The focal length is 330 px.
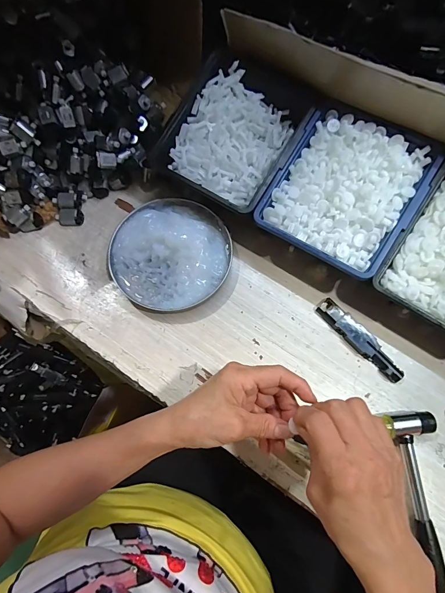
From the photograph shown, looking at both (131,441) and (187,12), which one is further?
(187,12)

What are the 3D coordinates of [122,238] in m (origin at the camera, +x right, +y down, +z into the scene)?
(-0.122, -0.067, 0.411)

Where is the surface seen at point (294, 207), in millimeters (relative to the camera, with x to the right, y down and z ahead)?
(80, -95, 378)

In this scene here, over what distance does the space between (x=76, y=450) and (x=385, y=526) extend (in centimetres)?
24.8

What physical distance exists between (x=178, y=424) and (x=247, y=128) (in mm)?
355

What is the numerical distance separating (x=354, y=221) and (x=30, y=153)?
1.252 feet

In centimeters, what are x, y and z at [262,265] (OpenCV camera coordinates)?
(5.0, -3.6, 41.4)

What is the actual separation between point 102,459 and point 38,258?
27.1 centimetres

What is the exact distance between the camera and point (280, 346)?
37.8 cm

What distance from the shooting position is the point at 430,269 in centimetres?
35.0

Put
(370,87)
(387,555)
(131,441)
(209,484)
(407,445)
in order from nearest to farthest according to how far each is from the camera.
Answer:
(387,555) → (131,441) → (407,445) → (370,87) → (209,484)

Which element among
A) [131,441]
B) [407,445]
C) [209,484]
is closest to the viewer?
[131,441]

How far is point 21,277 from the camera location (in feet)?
1.34

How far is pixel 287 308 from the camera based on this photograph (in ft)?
1.29

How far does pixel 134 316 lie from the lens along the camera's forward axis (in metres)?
0.39

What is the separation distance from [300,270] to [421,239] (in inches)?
5.11

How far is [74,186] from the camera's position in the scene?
43.7cm

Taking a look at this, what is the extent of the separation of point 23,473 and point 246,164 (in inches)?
15.64

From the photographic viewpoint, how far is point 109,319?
392 mm

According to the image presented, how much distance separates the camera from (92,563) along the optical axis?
0.21 meters

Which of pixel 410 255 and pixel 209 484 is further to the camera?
pixel 209 484

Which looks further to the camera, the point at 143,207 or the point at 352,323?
the point at 143,207

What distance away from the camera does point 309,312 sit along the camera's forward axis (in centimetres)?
39.0
